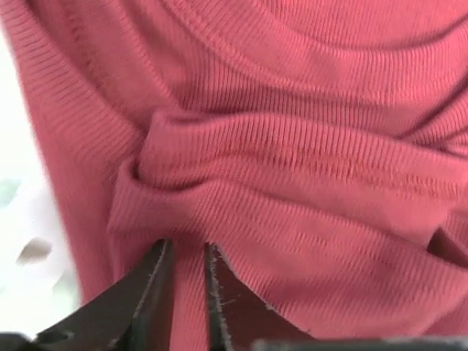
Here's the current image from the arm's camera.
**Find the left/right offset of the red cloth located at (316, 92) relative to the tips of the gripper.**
right by 1.8 inches

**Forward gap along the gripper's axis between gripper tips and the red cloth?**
1.8 inches

